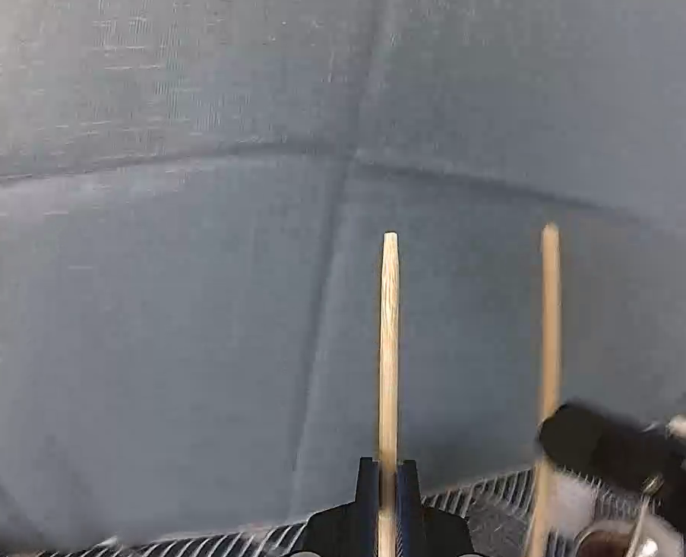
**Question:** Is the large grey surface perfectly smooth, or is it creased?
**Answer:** It is creased.

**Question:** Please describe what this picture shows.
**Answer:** The picture shows slender wooden sticks and dark gripper parts in front of a large blue-grey surface, with a ridged, metallic-looking edge along the bottom.

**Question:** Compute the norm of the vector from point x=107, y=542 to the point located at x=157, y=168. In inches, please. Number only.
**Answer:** 12.2

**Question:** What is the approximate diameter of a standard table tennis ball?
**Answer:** Approximately 40 millimetres.

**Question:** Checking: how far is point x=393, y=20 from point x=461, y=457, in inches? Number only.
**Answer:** 13.3

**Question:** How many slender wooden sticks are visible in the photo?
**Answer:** Two wooden sticks.

